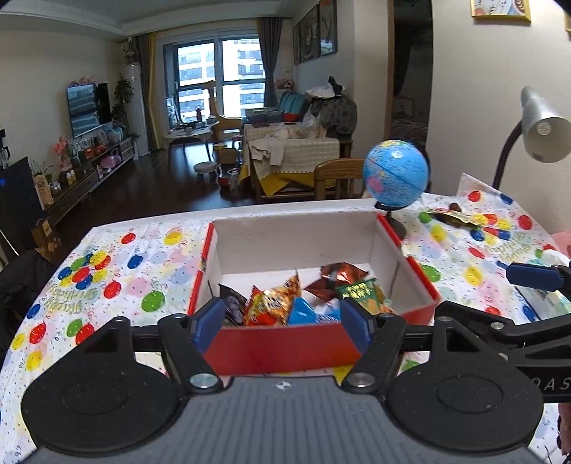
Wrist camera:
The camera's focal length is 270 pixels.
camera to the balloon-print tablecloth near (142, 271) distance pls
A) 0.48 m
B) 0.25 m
A)
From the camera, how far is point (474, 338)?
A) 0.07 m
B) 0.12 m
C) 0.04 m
A)
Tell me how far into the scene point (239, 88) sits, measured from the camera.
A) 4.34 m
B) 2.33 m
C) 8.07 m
A)
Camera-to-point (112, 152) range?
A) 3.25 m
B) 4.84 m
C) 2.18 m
A)
